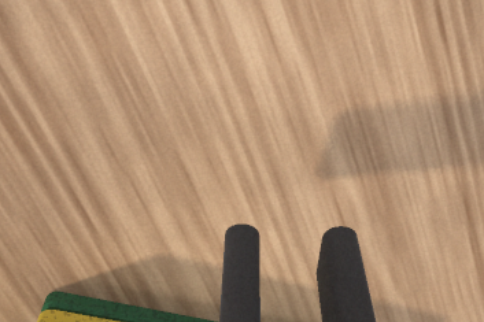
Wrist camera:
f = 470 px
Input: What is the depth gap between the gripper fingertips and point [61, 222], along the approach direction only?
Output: 21 millimetres
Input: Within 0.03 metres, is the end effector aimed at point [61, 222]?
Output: no
